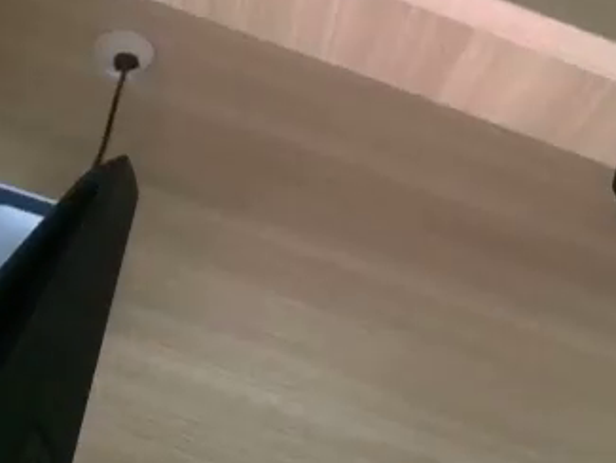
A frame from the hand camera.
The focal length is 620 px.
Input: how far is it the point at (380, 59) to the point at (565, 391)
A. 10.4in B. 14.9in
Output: B.
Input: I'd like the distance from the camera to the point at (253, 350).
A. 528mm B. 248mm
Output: A.
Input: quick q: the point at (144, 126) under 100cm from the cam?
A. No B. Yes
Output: B.
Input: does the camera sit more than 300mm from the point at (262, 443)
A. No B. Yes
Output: B.
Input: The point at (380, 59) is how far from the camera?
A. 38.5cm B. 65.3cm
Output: B.
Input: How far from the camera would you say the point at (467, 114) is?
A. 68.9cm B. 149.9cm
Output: A.
